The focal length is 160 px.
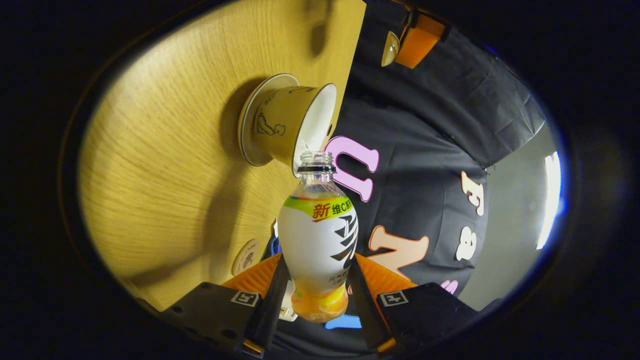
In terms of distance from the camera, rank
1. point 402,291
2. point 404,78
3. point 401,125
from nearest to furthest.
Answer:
point 402,291, point 404,78, point 401,125

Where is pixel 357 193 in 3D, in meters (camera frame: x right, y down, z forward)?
(0.160, 0.049, 0.681)

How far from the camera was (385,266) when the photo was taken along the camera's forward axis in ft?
1.731

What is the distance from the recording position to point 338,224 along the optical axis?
0.102 m

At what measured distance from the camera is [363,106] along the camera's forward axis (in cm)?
74.1

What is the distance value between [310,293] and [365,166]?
71.2 cm

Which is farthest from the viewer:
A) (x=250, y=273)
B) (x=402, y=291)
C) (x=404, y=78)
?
(x=404, y=78)

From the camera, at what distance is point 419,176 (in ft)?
2.412

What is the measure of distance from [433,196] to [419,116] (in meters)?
0.505

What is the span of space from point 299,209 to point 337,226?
0.028m

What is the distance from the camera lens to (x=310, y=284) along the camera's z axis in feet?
0.336

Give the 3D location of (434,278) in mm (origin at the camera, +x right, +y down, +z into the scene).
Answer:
(564, 535, 500)

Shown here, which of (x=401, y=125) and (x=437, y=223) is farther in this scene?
(x=401, y=125)

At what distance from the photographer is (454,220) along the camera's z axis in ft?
2.015

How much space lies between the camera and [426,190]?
0.690 m

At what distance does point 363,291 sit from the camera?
7.5 centimetres

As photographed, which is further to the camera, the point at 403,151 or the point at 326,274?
the point at 403,151

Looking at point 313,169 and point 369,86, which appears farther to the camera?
point 369,86

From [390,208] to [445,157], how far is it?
0.589 m

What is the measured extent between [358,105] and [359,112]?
0.048 meters

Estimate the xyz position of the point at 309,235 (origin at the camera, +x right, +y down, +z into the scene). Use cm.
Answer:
(-0.7, 3.7, 9.6)

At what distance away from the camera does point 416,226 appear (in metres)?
0.601

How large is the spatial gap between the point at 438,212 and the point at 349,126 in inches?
27.00
